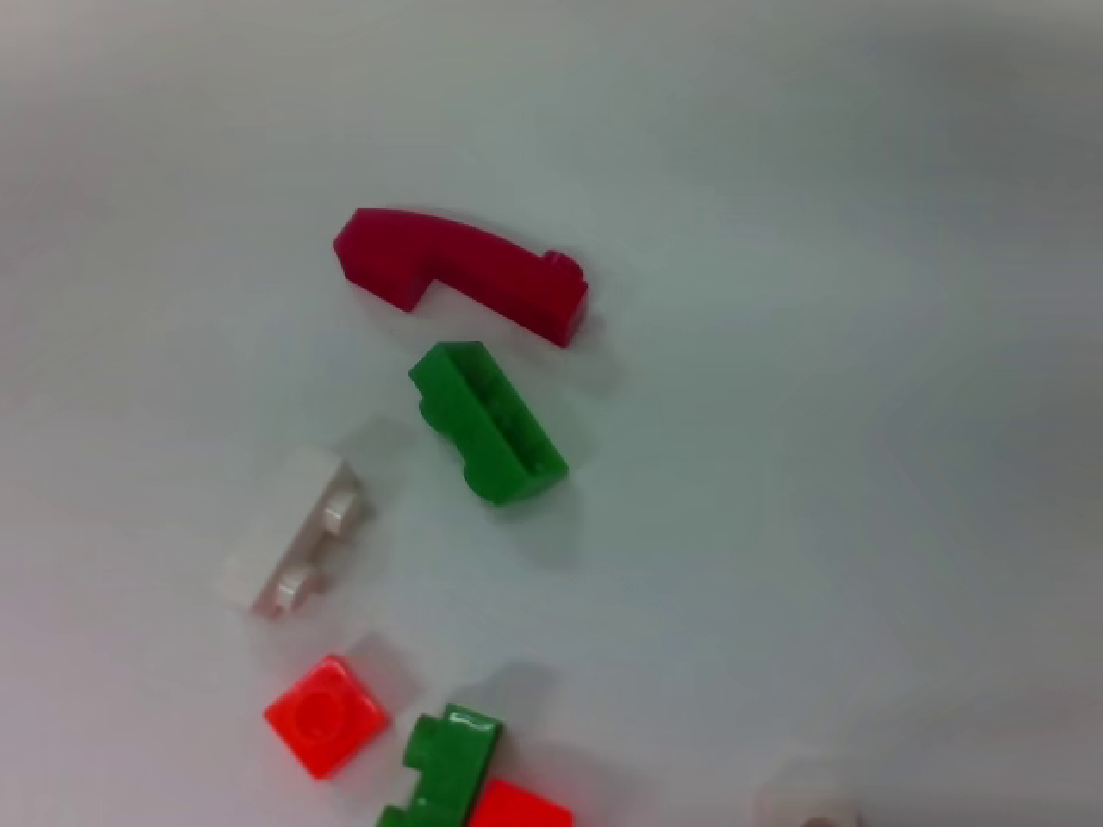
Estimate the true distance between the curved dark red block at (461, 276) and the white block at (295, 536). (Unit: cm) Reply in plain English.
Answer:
From the curved dark red block at (461, 276) to the white block at (295, 536) it is 6.0 centimetres.
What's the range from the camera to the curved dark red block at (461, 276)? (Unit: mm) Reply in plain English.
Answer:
The curved dark red block at (461, 276) lies at roughly 207 millimetres from the camera.
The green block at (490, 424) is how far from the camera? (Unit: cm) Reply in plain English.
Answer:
The distance between the lens and the green block at (490, 424) is 19.2 centimetres.
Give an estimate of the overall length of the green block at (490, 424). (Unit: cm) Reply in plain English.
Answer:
At full length, the green block at (490, 424) measures close to 3.4 centimetres.
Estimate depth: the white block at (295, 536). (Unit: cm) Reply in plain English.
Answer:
The white block at (295, 536) has a depth from the camera of 18.6 centimetres.
